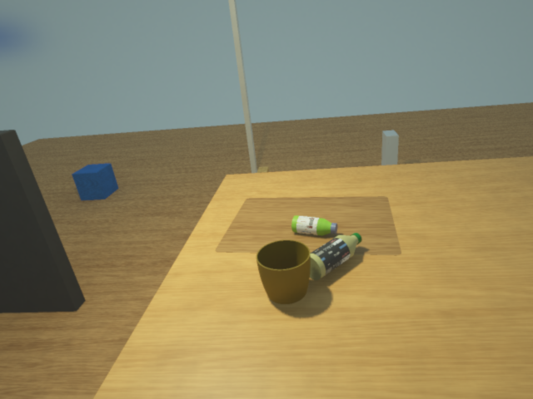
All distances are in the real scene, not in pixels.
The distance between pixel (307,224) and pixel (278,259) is 19.9 centimeters.
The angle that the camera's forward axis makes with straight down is 66 degrees.
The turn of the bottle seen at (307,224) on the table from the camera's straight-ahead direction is 63 degrees.
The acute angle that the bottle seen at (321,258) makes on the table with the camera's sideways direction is 40 degrees.
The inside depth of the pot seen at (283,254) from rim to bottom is 9.5 centimeters.
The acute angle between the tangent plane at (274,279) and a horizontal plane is 86 degrees.
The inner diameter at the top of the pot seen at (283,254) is 11.3 centimeters.
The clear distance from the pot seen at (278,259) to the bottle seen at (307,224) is 18.0 centimeters.
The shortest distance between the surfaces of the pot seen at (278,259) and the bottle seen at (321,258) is 1.1 centimeters.
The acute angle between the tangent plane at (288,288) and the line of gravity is 8 degrees.
